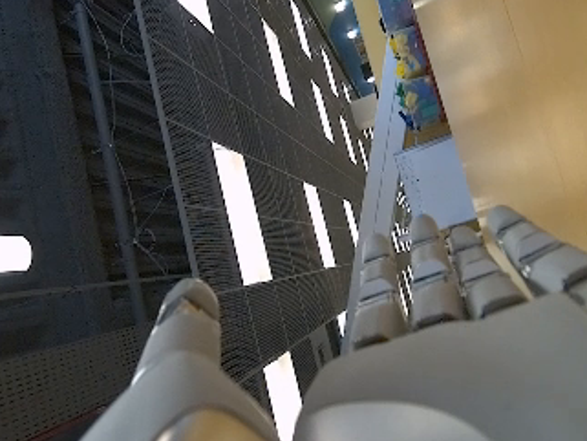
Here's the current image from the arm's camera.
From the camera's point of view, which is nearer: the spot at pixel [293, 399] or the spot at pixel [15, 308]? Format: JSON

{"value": "spot at pixel [15, 308]"}

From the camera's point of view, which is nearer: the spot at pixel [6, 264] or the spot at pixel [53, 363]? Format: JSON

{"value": "spot at pixel [6, 264]"}

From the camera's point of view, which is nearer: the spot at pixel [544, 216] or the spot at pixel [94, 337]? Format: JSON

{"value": "spot at pixel [544, 216]"}

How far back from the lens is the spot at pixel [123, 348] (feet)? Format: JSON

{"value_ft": 7.3}

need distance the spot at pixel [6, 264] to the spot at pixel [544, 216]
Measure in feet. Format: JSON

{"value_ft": 6.0}

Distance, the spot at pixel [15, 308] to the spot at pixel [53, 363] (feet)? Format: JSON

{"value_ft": 0.9}

